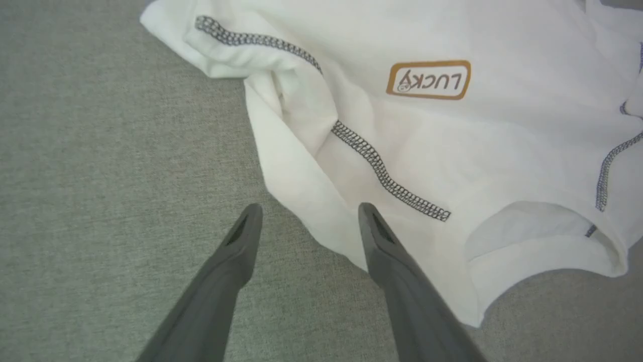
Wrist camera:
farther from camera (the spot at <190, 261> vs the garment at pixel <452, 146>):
The garment at pixel <452, 146>
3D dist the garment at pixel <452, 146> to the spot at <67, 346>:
22.5 cm
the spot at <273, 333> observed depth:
11.9 cm
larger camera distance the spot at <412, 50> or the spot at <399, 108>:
The spot at <399, 108>
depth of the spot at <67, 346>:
10.5 cm
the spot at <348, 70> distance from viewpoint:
13.3 cm
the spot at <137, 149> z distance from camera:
12.8 cm
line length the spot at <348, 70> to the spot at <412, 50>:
3.4 cm
